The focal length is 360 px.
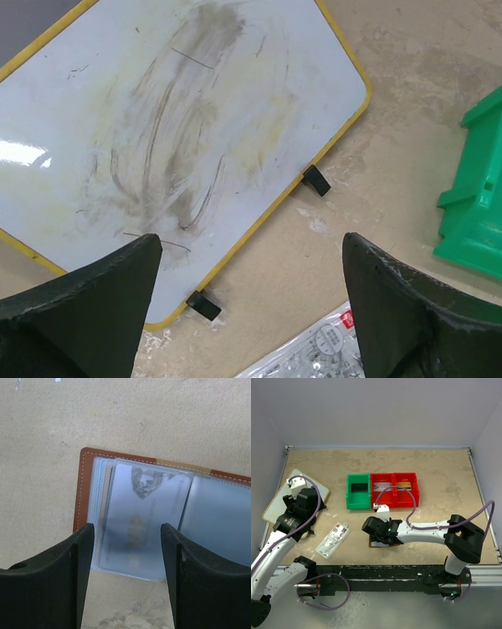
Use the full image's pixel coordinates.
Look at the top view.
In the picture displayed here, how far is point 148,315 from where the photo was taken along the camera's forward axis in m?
0.30

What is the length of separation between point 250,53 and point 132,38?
3.48 inches

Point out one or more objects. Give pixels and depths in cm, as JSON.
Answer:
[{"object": "yellow-rimmed whiteboard", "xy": [156, 114], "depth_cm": 26.5}]

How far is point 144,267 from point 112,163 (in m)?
0.15

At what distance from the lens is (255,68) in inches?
11.30

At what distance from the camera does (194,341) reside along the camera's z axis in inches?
12.87

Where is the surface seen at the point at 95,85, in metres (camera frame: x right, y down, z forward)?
(-0.106, -0.070, 0.245)

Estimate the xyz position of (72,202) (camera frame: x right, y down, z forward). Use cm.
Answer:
(-12.4, 0.9, 25.6)

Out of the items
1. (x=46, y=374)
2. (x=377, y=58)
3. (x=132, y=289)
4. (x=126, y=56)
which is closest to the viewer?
(x=46, y=374)

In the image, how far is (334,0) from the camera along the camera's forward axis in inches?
15.33

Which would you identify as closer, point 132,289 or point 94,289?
point 94,289

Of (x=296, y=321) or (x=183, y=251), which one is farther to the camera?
(x=296, y=321)

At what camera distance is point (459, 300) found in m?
0.08

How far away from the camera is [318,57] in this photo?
307 millimetres

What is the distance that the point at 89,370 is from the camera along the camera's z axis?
0.09 meters

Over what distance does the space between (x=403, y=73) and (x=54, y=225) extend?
0.35 m

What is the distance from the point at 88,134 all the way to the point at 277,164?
15.1cm

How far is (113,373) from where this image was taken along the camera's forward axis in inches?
4.10
